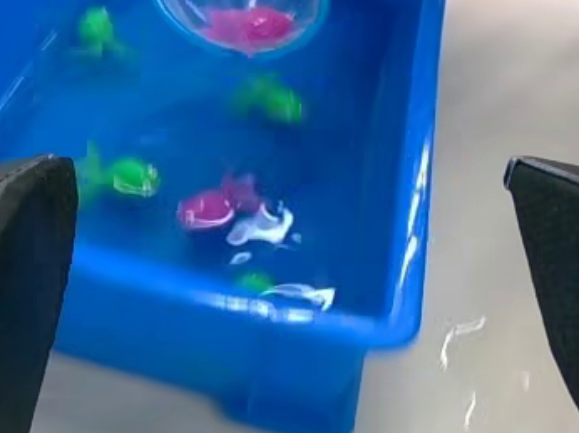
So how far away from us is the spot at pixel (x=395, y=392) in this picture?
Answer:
~8.8 in
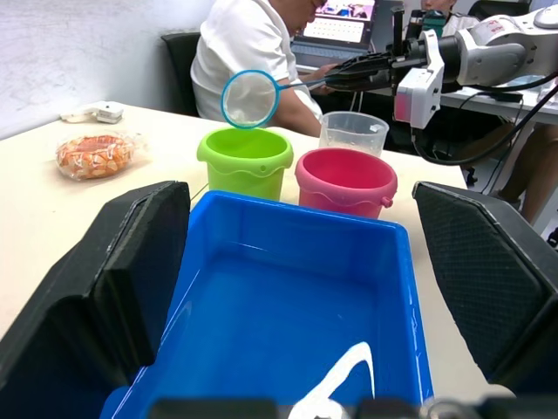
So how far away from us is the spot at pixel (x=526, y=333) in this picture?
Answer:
~2.3 in
